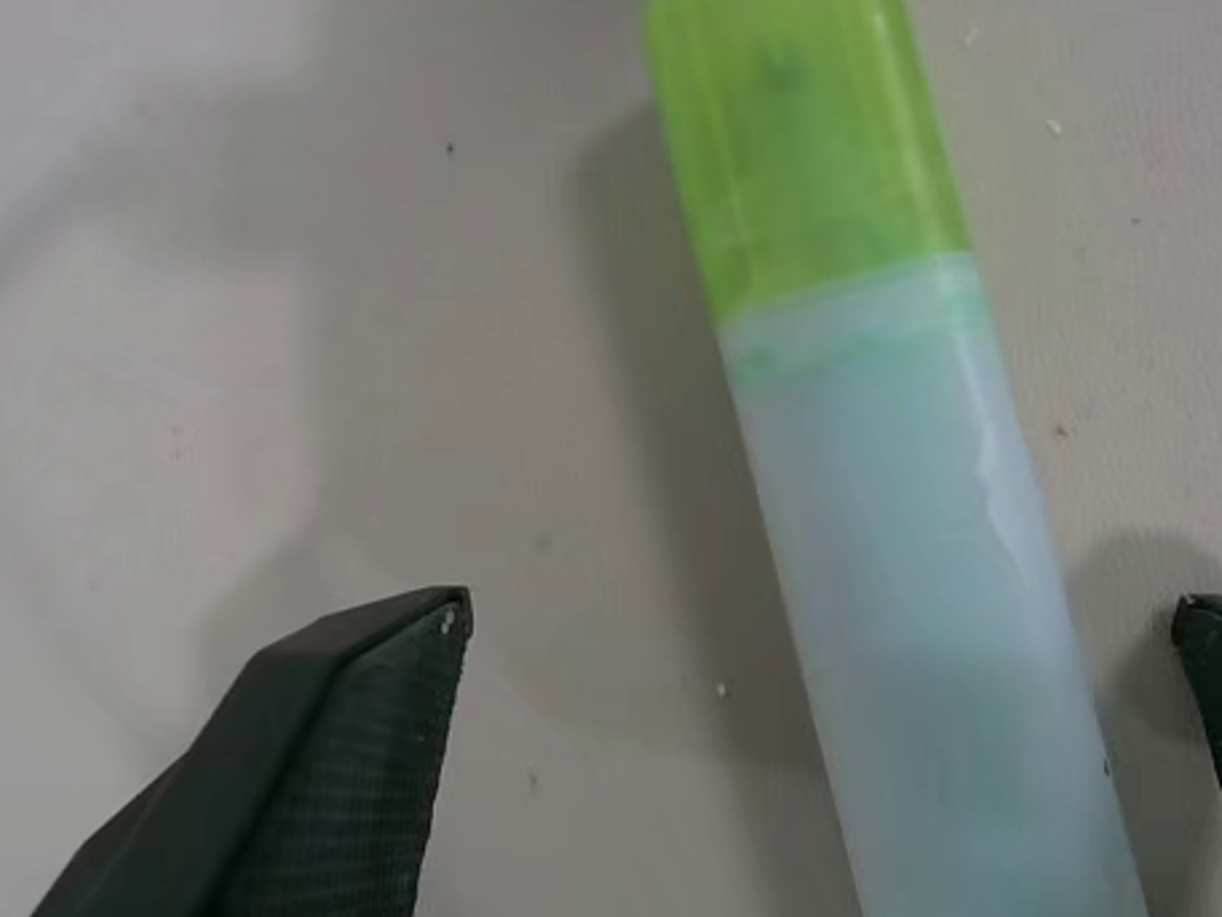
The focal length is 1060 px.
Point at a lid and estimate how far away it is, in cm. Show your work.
Position in the image: (795, 108)
Opposite edges: (670, 151), (922, 80)
Size in pixels = sqrt((922 - 670)^2 + (151 - 80)^2) = 262 px
Physical size ≈ 2.4 cm
Distance from the camera = focal length * physical size / size in pixels = 1060 * 2.4 / 262 = 9.7 cm
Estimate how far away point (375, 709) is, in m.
0.08
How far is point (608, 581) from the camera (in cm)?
11.6
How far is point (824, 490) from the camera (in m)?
0.10
